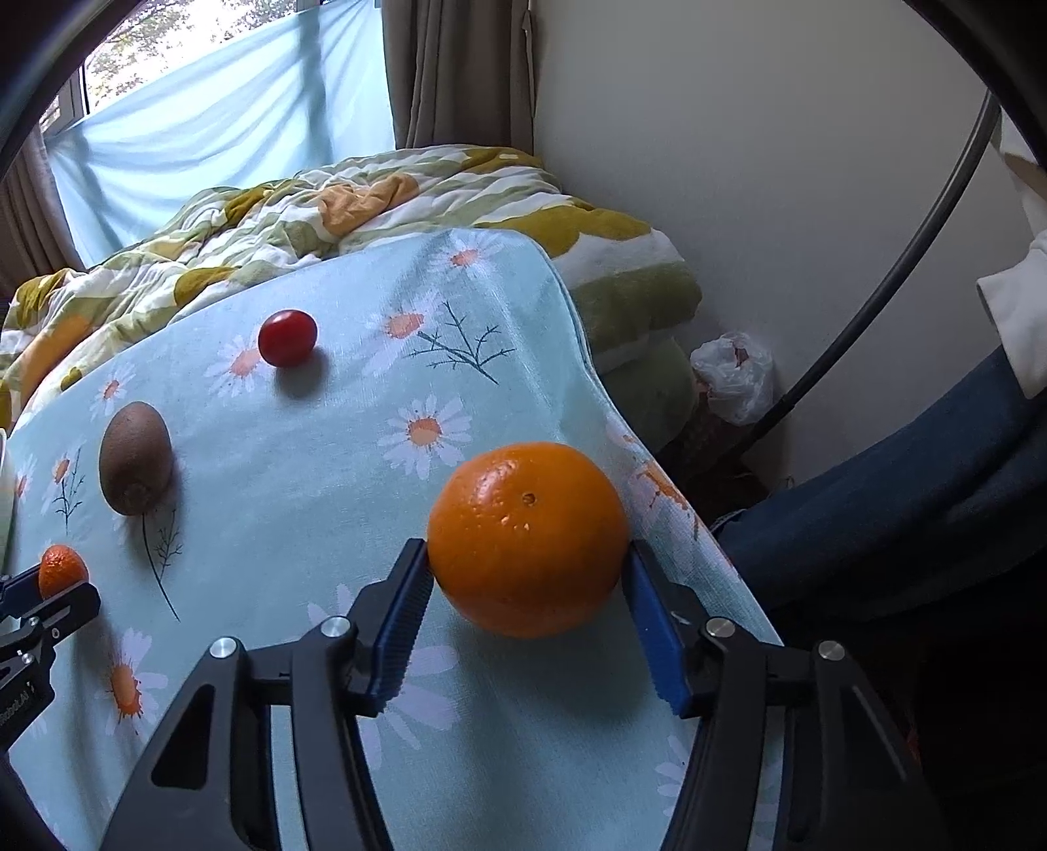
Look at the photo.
Does the width of the orange at (529, 530) exceed 31 mm? Yes or no? yes
Estimate the real-world distance between the orange at (529, 530) and the cherry tomato at (288, 332). (in mm) about 162 mm
